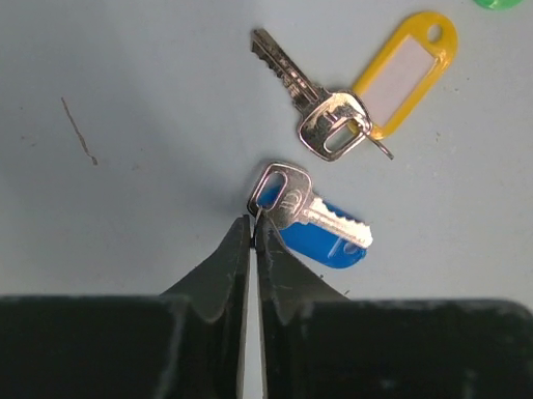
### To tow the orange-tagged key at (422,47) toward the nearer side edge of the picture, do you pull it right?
yes

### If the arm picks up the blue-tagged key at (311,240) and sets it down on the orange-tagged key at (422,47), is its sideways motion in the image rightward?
yes

